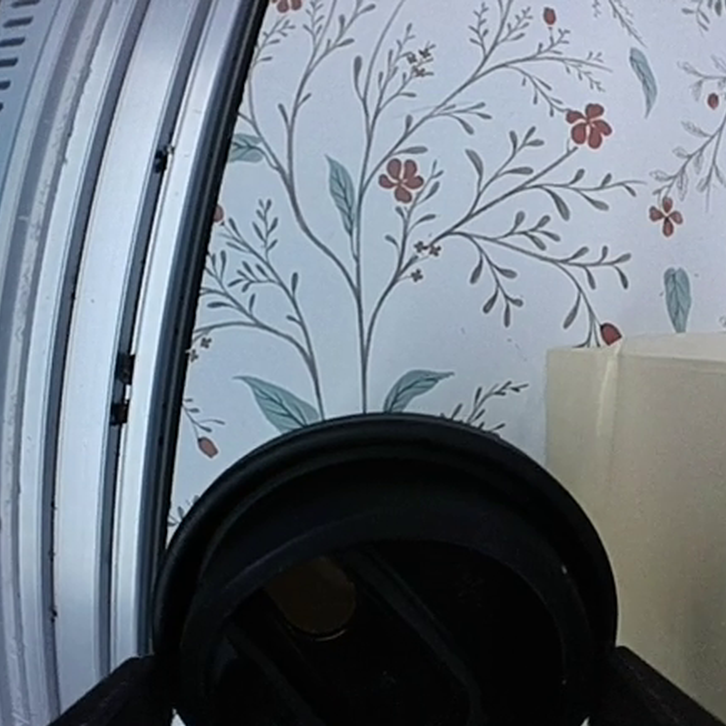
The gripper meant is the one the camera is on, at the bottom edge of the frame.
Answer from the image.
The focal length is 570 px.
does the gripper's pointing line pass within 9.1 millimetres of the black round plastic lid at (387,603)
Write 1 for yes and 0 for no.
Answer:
0
